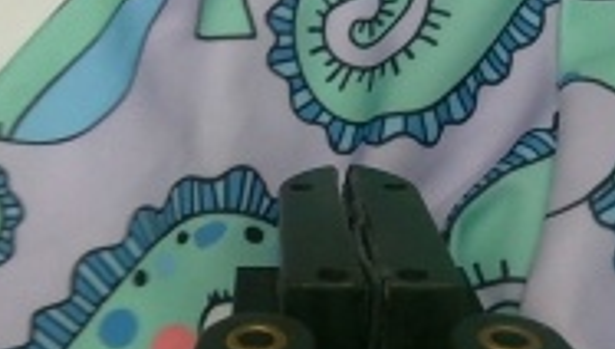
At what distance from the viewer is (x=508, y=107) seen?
0.111m

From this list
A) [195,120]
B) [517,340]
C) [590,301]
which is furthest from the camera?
[195,120]

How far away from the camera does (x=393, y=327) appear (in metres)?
0.081

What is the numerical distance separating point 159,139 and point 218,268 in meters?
0.025

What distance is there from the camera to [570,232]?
10.1cm

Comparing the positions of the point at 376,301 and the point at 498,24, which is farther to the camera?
the point at 498,24

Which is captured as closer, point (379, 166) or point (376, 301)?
point (376, 301)

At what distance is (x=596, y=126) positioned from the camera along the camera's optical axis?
0.347ft

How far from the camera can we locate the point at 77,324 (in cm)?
10.4

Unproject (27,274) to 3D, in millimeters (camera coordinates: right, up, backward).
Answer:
(-43, -15, -107)

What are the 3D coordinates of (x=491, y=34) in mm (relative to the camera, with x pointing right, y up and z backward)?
(29, 22, -115)

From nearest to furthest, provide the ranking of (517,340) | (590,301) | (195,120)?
(517,340)
(590,301)
(195,120)

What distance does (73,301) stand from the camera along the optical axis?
10.5cm

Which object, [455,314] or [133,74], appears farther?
[133,74]

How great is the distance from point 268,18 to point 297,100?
0.017 m

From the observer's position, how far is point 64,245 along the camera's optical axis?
4.31 inches

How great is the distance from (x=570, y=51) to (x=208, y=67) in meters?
0.058

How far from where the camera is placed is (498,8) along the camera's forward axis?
11.7 centimetres

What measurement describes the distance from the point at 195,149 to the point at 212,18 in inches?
1.00

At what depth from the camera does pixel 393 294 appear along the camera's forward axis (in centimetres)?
8.1

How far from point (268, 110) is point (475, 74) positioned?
3.3 cm

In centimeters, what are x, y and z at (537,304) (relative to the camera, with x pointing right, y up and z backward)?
(3.2, -1.8, -9.8)

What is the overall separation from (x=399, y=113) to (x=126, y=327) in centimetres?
5.3
